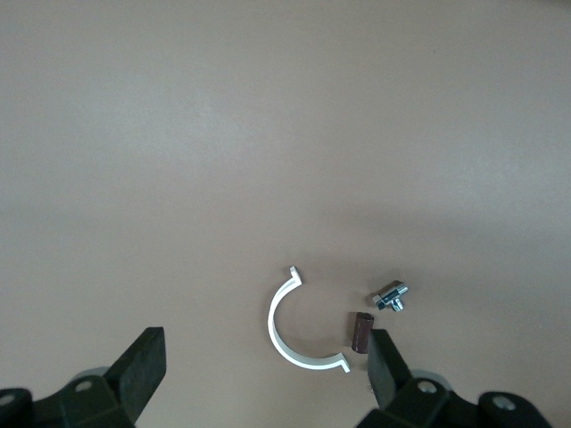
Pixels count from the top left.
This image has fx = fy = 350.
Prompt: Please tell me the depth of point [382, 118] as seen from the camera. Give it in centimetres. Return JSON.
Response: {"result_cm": 54.1}

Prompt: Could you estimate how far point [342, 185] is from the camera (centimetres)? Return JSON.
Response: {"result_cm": 55.7}

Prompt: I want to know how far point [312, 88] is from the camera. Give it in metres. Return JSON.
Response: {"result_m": 0.537}

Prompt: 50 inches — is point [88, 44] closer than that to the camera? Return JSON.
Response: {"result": true}

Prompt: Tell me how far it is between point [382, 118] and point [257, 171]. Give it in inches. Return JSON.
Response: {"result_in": 8.4}

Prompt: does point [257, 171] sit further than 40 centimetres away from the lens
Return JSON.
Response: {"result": true}

